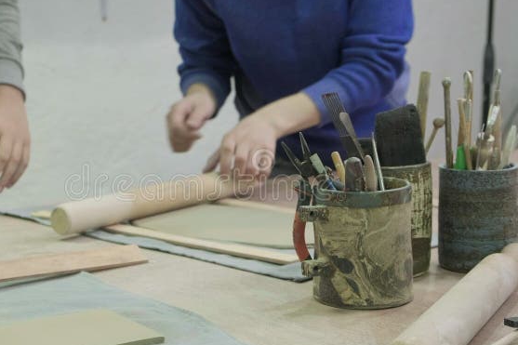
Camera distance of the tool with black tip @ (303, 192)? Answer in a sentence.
In this image, the depth of the tool with black tip @ (303, 192) is roughly 128.5 centimetres.

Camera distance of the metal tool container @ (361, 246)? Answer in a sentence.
In this image, the depth of the metal tool container @ (361, 246) is roughly 121.1 centimetres.

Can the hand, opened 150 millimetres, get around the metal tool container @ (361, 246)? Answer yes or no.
yes

